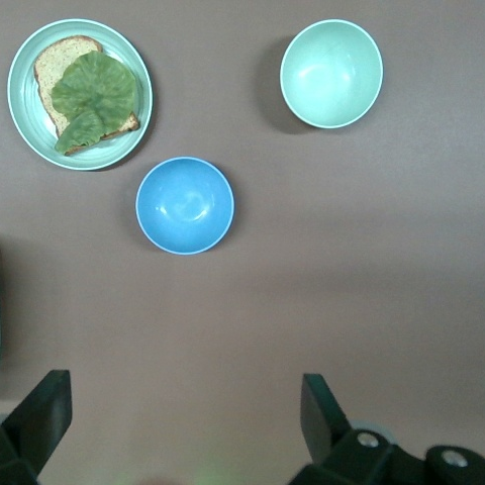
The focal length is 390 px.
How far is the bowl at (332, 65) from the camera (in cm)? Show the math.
Physical size ~ 13.4 cm
Opposite edges: (280, 73), (382, 73)
Apparent size = 382 - 280 = 102 px
Depth = focal length * physical size / apparent size = 390 * 13.4 / 102 = 51.2 cm
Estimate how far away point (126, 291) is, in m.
0.62
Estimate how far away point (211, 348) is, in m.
0.64
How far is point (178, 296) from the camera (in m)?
0.62
